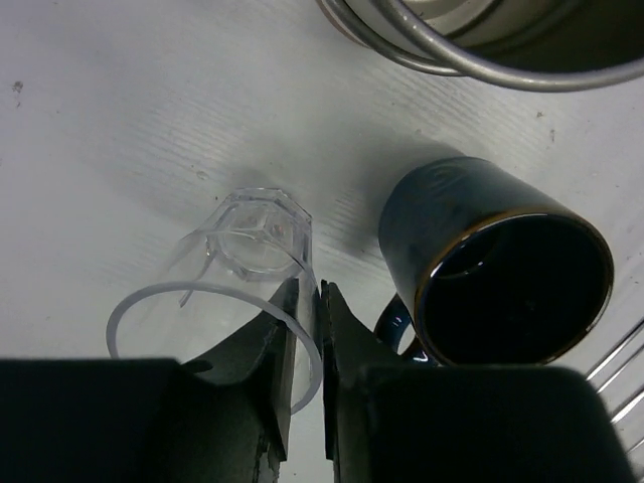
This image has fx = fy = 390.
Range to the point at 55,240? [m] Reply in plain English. Along the camera's viewing axis, the point at 55,240 is 0.190 m out.
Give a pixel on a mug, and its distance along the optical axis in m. 503,283, 0.167 m
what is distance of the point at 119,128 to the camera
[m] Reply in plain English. The depth of the point at 119,128 is 0.169 m.
